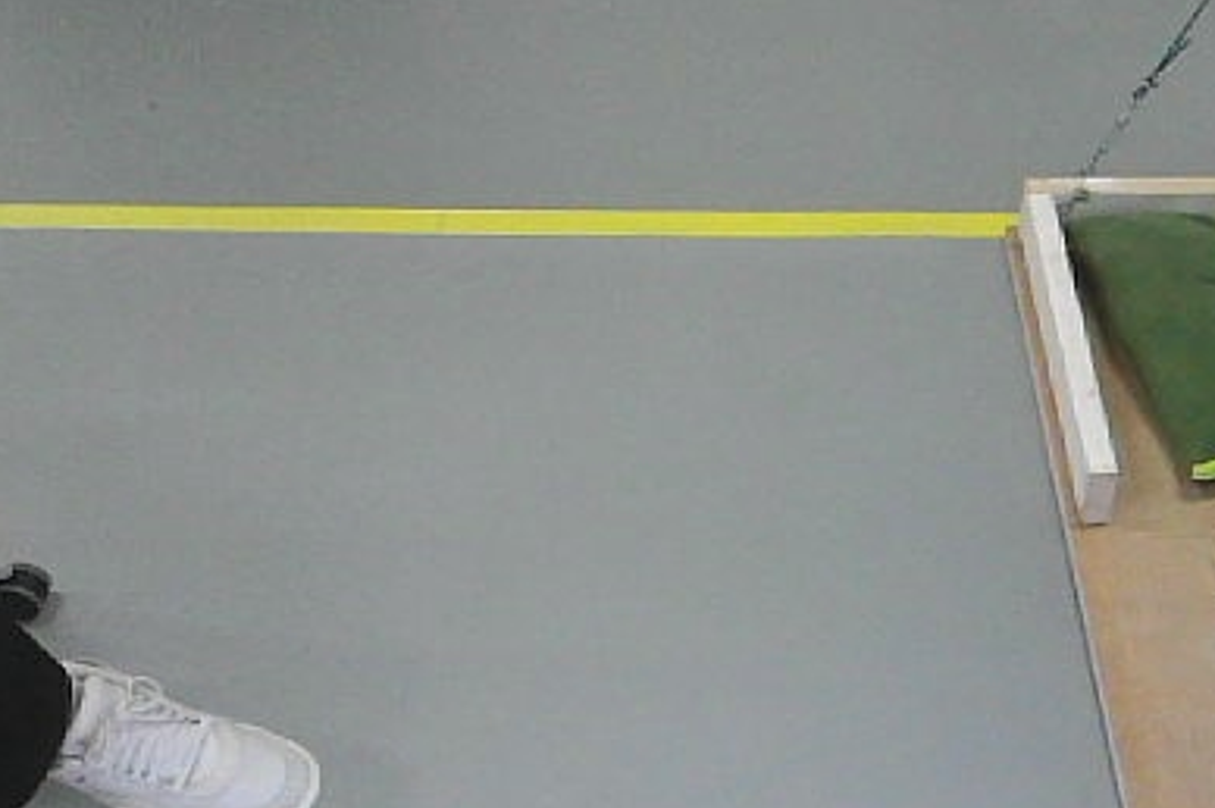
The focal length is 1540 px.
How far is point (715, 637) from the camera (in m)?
1.648
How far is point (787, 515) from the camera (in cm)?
177.0
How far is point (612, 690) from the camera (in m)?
1.601
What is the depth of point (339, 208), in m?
2.107
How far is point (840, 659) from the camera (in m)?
1.625
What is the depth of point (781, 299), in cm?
203.5
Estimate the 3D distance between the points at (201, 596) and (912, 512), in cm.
79.8
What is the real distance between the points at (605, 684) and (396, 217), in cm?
86.0
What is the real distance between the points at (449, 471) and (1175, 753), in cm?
86.9
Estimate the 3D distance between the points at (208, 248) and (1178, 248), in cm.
127.2
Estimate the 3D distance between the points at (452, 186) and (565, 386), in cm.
44.9
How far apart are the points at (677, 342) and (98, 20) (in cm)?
135.7
